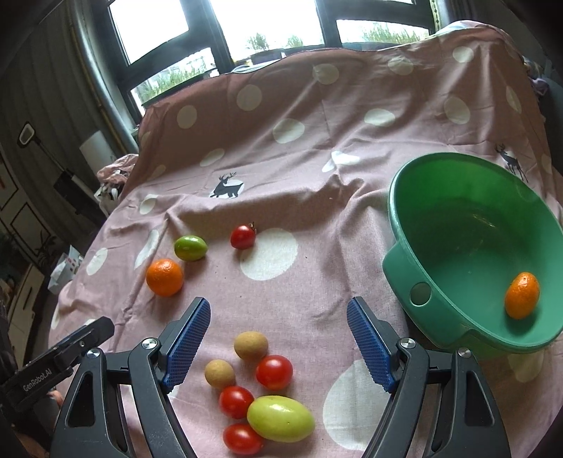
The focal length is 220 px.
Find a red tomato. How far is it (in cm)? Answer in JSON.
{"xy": [243, 237], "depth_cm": 24.8}
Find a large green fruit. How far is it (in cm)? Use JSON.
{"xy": [280, 418], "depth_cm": 10.1}
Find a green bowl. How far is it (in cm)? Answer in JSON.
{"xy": [457, 226], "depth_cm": 18.5}
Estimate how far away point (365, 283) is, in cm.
16.8
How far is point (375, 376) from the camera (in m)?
0.068
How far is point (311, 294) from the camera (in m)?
0.197
